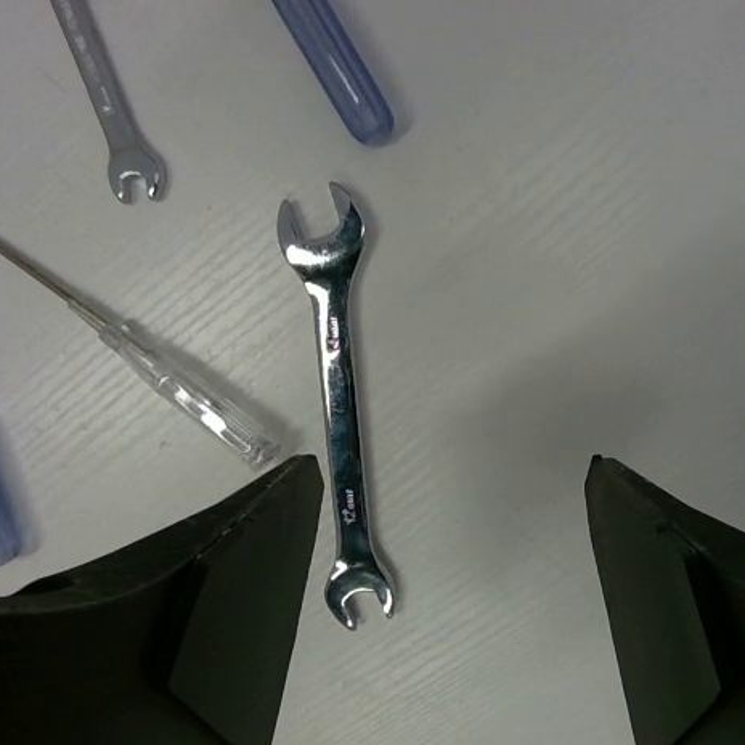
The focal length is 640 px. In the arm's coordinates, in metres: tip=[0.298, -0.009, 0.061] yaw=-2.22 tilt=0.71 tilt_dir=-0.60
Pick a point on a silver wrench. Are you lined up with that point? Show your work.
Silver wrench: at (325, 260)
Spot straight below the gripper: (462, 416)
Error right in the picture ≈ -0.044 m
Error up in the picture ≈ 0.052 m
Picture right, in the arm's axes = (cos(yaw), sin(yaw)) = (cos(-2.22), sin(-2.22)) = (-0.605, -0.797)
Picture up, in the arm's axes = (-sin(yaw), cos(yaw)) = (0.797, -0.605)
Move = error right * picture right + error up * picture up = -0.044 * (-0.605, -0.797) + 0.052 * (0.797, -0.605) = (0.068, 0.004) m
Target = tip + move = (0.298, -0.009) + (0.068, 0.004) = (0.366, -0.005) m
Distance to move = sqrt(0.068^2 + 0.004^2) = 0.068 m
Lined up (within 0.02 m)? 0.068 >= 0.02, so no
